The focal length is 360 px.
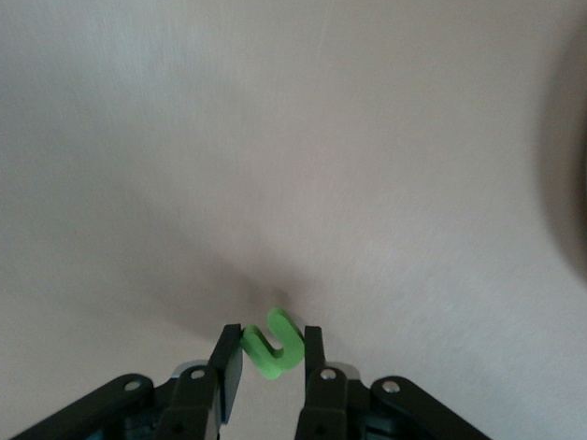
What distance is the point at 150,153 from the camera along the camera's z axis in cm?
16.4

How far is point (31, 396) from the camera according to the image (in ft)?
0.556

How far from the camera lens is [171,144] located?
0.164 m

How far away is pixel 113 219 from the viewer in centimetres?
16.6

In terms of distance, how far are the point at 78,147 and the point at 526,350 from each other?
238mm

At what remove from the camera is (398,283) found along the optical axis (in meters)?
0.175

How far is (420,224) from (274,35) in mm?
111

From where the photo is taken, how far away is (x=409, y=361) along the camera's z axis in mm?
179

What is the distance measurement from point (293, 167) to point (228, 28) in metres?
0.068

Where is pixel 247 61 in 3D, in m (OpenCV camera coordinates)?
(-0.021, -0.072, 0.163)

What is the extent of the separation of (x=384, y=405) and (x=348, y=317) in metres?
0.073

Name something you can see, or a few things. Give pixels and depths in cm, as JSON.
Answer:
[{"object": "small green hook-shaped letter", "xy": [264, 356], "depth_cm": 14.9}]

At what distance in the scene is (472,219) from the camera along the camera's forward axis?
0.574 feet

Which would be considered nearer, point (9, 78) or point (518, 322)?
point (9, 78)

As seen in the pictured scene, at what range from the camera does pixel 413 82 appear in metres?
0.168

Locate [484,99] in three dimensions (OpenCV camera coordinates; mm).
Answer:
(91, -57, 171)
